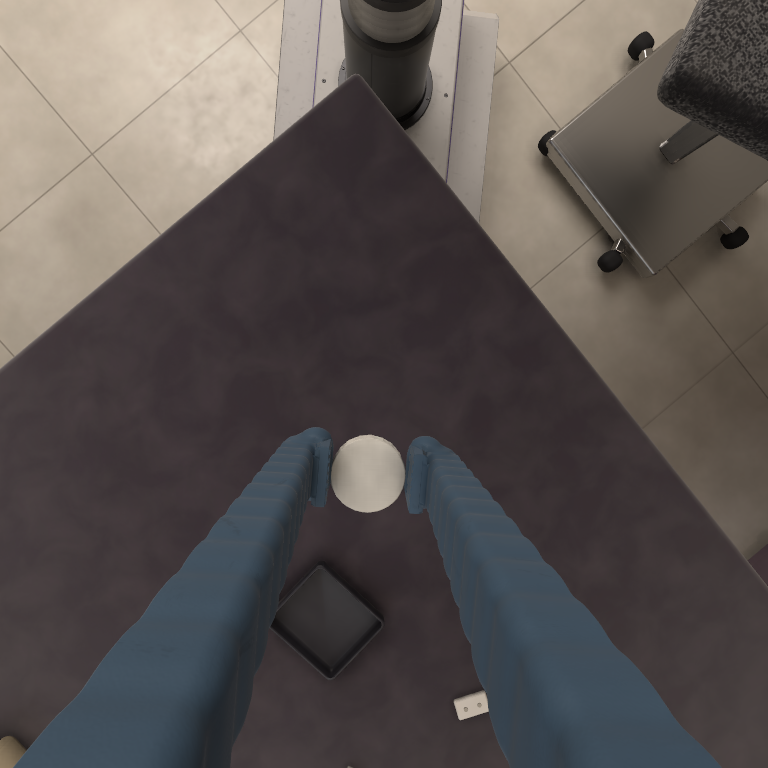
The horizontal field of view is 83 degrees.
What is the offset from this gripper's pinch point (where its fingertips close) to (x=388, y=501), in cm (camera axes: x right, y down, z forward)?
(1.3, 2.3, 0.0)

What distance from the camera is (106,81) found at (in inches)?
43.39

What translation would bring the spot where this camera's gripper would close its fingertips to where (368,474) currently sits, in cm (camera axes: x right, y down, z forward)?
(0.0, 0.4, -0.1)

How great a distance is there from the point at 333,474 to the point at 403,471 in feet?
0.159

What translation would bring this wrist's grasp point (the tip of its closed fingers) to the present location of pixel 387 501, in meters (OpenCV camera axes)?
(0.013, 0.023, 0.000)

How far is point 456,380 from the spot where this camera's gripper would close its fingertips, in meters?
0.164

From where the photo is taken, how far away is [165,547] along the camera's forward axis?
1.380ft

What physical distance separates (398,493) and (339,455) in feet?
0.160

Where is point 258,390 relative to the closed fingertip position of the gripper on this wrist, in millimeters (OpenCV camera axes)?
(-112, -52, 120)

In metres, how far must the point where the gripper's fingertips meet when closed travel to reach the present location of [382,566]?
0.182

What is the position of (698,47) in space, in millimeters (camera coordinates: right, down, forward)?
(450, -481, 613)

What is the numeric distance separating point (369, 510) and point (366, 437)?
0.050m

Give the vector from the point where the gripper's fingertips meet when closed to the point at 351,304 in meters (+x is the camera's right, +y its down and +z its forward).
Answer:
(-0.021, -0.136, 0.120)

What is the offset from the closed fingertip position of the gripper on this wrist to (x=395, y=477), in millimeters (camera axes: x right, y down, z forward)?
(18, 6, 0)

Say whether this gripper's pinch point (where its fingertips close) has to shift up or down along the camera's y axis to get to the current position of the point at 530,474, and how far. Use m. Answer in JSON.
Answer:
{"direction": "down", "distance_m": 0.033}

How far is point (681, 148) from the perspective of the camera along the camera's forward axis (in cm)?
100.9

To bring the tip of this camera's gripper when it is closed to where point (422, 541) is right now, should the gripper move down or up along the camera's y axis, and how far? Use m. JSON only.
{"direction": "down", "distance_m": 0.100}

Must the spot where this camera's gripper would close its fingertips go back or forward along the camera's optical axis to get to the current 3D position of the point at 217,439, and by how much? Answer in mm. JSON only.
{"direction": "forward", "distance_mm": 121}

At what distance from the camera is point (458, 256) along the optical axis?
420 millimetres

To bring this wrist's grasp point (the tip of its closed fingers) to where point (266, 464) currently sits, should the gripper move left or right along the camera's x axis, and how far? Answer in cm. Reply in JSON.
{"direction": "left", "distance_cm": 4.9}
